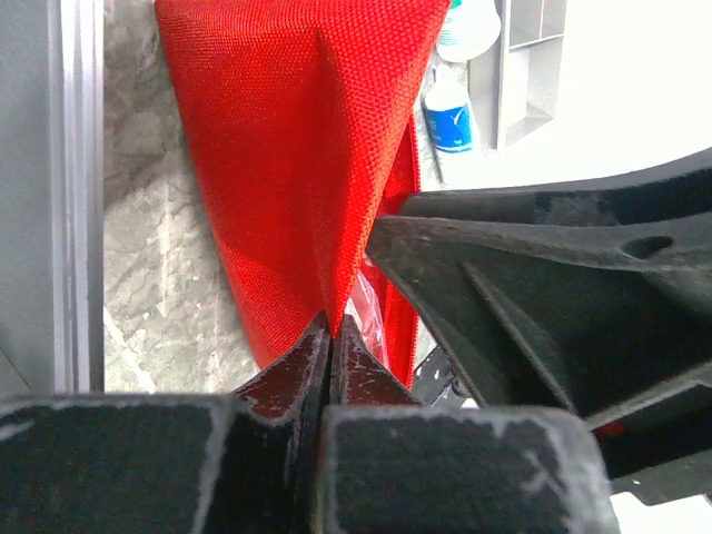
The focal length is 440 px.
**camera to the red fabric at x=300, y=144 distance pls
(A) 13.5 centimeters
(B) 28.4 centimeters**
A

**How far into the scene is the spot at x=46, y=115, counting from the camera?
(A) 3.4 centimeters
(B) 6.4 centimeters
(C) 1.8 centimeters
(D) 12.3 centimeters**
B

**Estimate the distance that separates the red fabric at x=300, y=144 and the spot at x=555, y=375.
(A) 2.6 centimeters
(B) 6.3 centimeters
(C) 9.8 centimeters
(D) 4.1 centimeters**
C

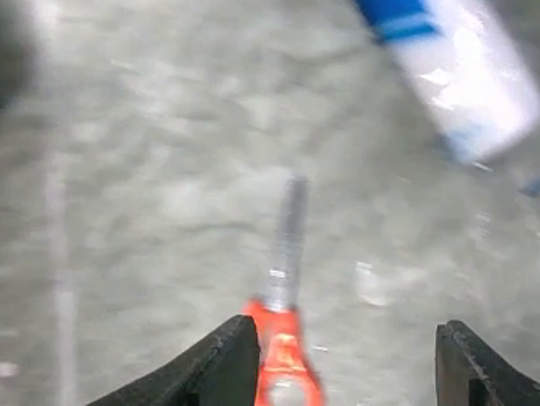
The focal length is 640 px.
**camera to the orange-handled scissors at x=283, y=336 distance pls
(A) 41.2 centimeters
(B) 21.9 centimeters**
B

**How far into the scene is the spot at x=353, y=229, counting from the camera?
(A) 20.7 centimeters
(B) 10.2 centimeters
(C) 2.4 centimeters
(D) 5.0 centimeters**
A

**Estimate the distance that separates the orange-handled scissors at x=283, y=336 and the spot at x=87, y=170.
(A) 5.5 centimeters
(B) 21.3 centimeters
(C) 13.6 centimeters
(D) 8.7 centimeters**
D

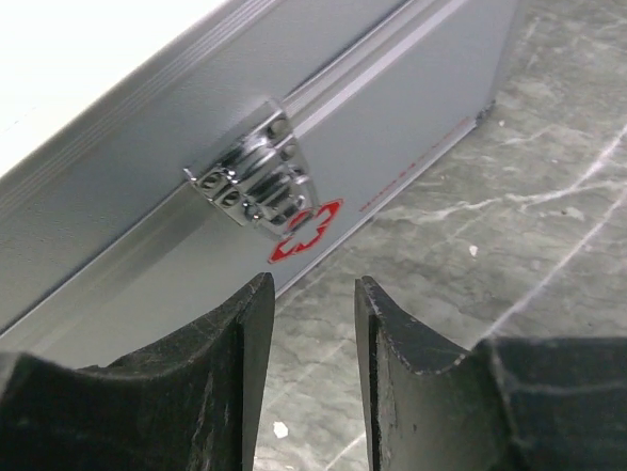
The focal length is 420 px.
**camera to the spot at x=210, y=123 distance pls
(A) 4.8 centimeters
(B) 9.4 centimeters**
B

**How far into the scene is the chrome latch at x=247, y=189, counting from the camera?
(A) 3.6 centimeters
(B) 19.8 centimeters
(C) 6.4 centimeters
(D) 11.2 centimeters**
D

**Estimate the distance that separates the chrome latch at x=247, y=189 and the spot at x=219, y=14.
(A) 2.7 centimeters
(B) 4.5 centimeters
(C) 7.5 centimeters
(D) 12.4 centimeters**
B

